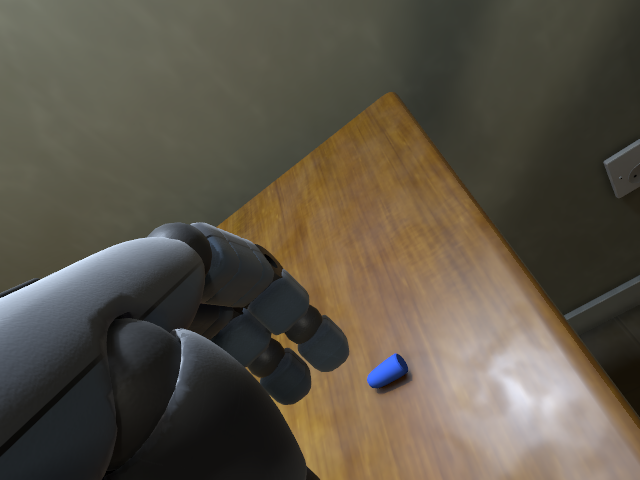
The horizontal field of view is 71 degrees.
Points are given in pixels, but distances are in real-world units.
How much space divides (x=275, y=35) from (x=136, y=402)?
462 millimetres

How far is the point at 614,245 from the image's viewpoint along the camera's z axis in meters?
0.770

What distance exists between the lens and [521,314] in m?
0.231

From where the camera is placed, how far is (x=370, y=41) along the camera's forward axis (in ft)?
1.578

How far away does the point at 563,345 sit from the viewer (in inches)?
8.26

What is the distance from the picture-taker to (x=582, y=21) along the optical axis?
1.659 ft

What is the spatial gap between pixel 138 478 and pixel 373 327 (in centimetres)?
23.1

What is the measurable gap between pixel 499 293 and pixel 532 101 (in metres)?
0.412

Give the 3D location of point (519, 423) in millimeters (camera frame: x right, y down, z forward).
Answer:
(91, 83, 203)

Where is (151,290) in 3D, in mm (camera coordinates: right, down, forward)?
(-31, 9, 82)

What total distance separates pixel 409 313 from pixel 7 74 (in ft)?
1.486

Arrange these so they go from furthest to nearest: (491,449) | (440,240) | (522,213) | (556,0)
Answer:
1. (522,213)
2. (556,0)
3. (440,240)
4. (491,449)

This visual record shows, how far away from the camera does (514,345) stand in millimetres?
224

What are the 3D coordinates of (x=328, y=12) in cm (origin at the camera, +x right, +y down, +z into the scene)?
(0.9, -23.2, 45.5)

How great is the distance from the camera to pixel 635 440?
0.573ft

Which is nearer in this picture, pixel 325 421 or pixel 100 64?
pixel 325 421

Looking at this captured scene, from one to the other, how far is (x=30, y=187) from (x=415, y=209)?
0.457 metres

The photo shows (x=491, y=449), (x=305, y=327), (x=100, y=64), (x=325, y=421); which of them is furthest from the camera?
(x=100, y=64)

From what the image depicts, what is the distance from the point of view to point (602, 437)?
0.182 meters

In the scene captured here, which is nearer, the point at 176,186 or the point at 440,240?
the point at 440,240

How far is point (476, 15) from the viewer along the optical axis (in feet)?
1.581

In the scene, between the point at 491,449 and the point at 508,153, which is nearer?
the point at 491,449

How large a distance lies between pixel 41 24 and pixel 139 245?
1.459 ft
